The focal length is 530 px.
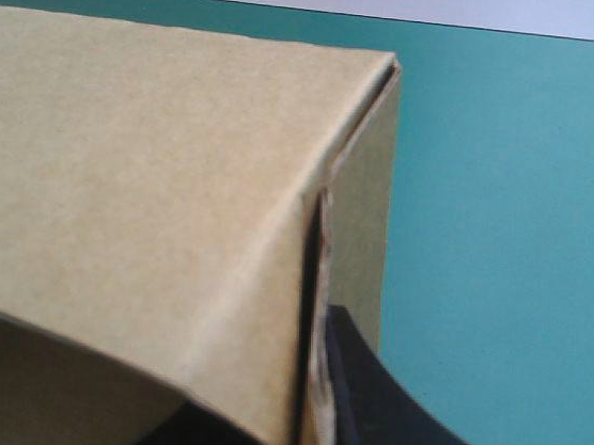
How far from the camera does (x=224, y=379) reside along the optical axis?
0.07 m

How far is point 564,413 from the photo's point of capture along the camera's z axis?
237mm

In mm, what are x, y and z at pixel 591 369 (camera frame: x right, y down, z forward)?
(133, 67, 245)

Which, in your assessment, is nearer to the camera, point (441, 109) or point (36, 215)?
point (36, 215)

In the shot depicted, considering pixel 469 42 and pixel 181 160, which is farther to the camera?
pixel 469 42

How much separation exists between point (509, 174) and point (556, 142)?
0.127 ft

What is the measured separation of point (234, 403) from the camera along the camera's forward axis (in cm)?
7.3

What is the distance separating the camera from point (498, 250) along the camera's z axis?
285 mm

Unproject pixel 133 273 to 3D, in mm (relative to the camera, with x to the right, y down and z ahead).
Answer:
(-24, 8, 78)

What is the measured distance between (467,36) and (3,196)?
0.37 m

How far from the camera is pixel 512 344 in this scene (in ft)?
0.84

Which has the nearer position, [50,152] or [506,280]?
[50,152]

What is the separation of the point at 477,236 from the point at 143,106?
22.8 centimetres

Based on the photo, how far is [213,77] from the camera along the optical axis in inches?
4.53

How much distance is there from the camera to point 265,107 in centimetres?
10.7

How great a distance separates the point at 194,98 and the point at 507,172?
0.822 feet

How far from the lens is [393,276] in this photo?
0.934ft

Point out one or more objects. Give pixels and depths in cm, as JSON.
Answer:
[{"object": "box", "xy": [135, 165], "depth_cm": 9.5}]
